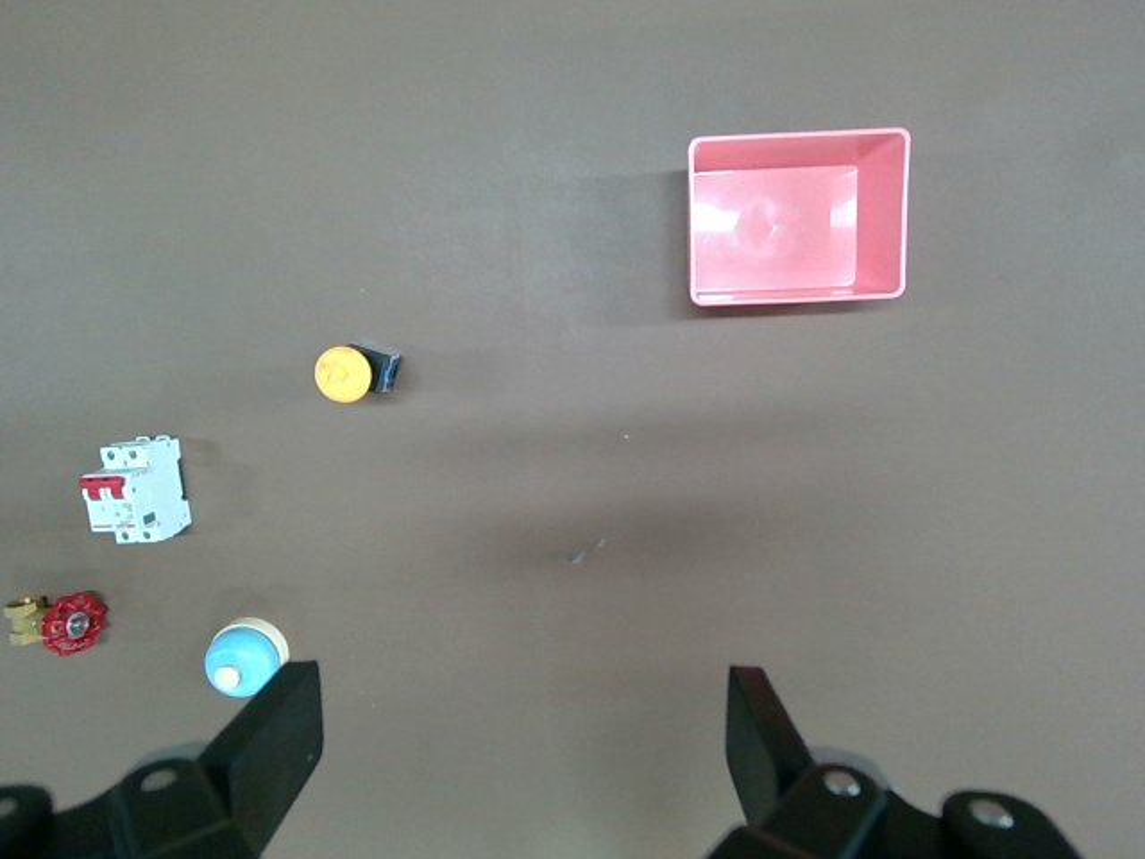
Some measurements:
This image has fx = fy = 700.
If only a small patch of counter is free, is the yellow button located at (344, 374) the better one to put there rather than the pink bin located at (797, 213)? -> Yes.
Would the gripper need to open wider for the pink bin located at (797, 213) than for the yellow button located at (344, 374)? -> Yes.
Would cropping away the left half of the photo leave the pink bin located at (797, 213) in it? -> Yes.
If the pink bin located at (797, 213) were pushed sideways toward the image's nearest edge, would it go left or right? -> Right.
